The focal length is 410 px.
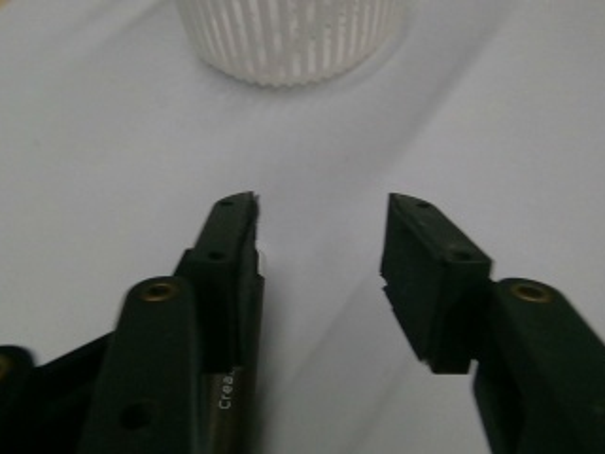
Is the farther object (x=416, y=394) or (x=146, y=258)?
(x=146, y=258)

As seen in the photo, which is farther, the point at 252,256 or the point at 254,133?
the point at 254,133

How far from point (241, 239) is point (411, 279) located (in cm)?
3.8

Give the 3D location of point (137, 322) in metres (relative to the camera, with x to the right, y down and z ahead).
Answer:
(-0.027, 0.015, 0.065)

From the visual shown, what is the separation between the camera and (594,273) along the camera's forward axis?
157mm

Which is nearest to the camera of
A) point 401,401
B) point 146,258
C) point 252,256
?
point 252,256

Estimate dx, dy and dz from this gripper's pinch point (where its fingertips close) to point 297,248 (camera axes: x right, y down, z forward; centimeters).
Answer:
(-0.9, 0.7, 5.3)

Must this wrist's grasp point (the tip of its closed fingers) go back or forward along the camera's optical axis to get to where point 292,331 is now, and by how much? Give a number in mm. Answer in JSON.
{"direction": "forward", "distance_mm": 38}

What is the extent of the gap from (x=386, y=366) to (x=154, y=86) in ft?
0.571

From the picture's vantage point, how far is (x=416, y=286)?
0.088 m

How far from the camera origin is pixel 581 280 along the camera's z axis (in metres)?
0.156

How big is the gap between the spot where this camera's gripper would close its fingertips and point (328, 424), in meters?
0.068

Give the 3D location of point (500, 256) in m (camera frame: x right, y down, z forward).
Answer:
(0.077, 0.011, 0.161)

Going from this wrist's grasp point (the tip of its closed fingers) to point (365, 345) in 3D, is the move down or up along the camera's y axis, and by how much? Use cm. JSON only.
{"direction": "down", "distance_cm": 4.0}

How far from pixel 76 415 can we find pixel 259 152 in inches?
5.56

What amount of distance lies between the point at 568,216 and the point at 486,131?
0.051 meters

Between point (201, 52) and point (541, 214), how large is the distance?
0.563 feet

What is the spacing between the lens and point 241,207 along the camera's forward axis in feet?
0.330

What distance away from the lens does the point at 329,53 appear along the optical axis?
186 millimetres

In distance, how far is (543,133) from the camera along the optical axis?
188 mm

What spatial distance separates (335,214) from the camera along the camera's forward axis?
172 millimetres

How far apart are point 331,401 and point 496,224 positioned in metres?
0.096

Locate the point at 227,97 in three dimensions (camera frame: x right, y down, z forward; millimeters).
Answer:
(-37, -65, 204)

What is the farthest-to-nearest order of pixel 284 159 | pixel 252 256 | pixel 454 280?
pixel 284 159, pixel 252 256, pixel 454 280

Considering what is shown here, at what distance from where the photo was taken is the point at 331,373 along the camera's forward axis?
143mm

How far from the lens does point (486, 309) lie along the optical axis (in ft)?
0.253

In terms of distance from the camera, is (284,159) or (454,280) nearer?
(454,280)
